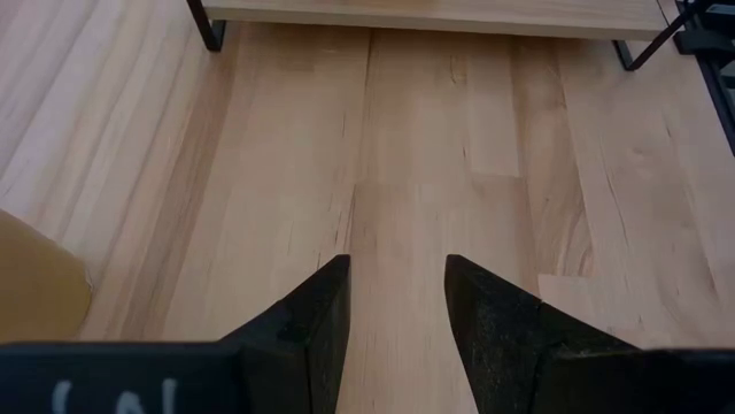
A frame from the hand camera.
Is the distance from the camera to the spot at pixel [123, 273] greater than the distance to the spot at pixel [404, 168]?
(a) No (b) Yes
(a) No
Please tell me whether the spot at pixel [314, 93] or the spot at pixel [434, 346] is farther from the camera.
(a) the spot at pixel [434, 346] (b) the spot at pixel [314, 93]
(b) the spot at pixel [314, 93]
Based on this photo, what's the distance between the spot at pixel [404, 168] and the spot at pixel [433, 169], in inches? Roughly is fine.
1 inch.
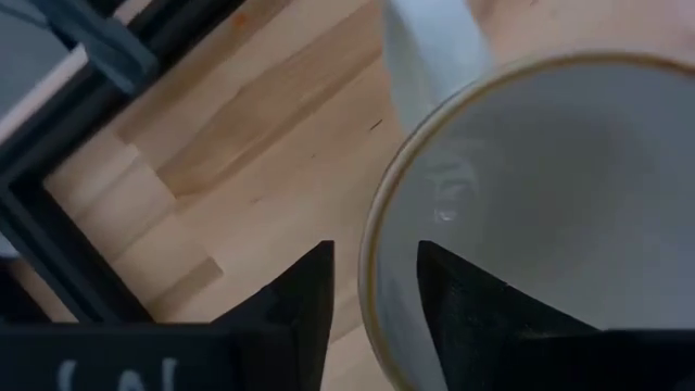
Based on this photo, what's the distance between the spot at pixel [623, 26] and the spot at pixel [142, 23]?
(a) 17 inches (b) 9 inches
(b) 9 inches
